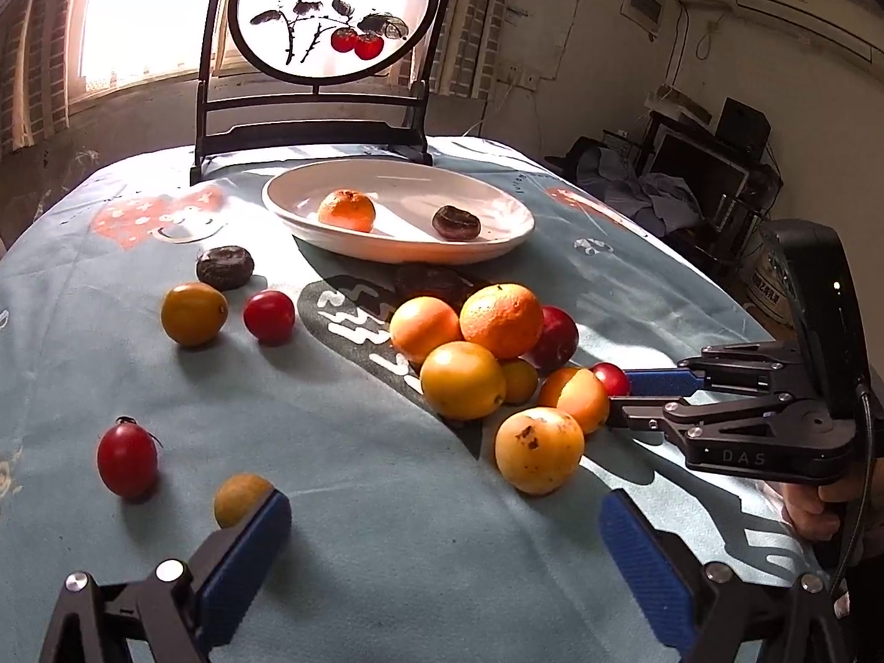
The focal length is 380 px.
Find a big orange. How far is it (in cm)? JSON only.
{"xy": [504, 316], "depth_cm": 18.4}
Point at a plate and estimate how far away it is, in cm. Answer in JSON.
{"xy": [406, 192], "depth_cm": 40.8}
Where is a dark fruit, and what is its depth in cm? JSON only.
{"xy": [455, 223], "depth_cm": 31.1}
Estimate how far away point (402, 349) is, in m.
0.20
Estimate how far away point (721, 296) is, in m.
0.42
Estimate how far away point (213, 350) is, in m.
0.19
